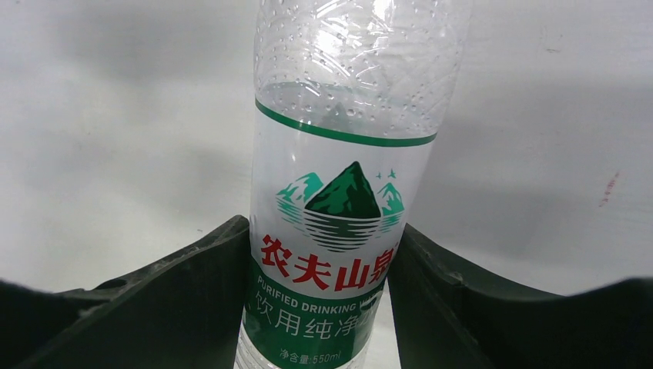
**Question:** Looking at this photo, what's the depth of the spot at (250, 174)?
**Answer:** 21.4 cm

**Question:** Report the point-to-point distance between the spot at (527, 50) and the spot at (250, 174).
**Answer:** 16.3 cm

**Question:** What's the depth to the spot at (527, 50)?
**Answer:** 14.6 cm

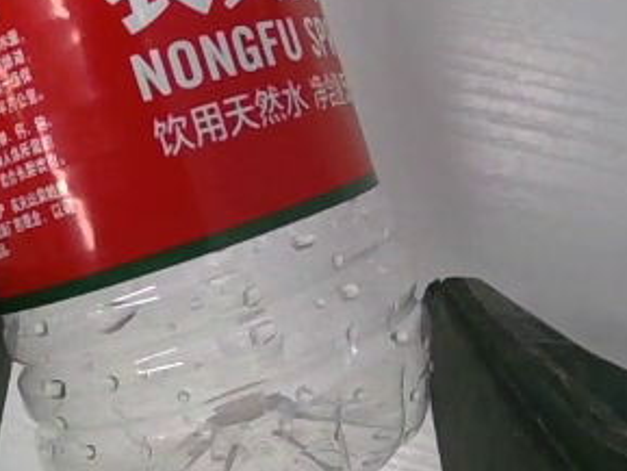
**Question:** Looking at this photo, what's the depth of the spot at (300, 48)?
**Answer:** 12.4 cm

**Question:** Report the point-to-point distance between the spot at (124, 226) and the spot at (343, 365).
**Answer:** 3.3 cm

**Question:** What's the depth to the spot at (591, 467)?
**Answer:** 8.3 cm

